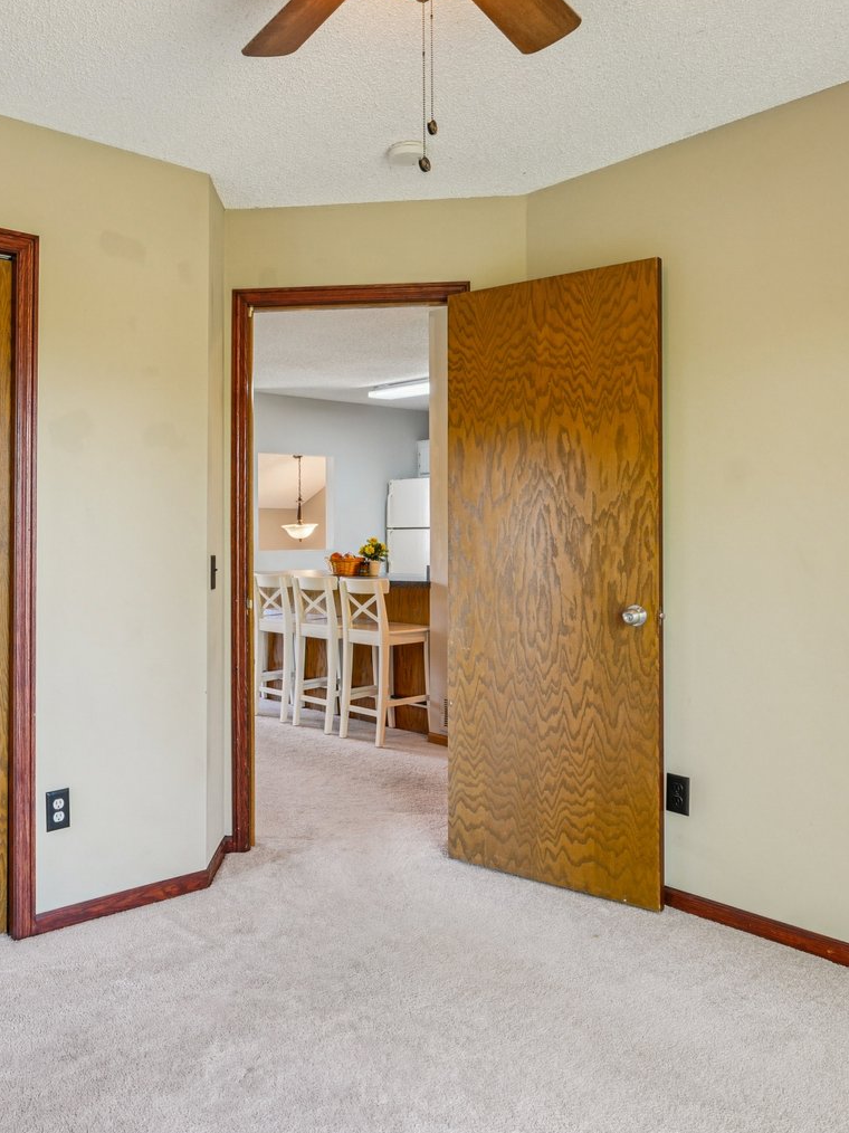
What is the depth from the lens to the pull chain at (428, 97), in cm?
150.0
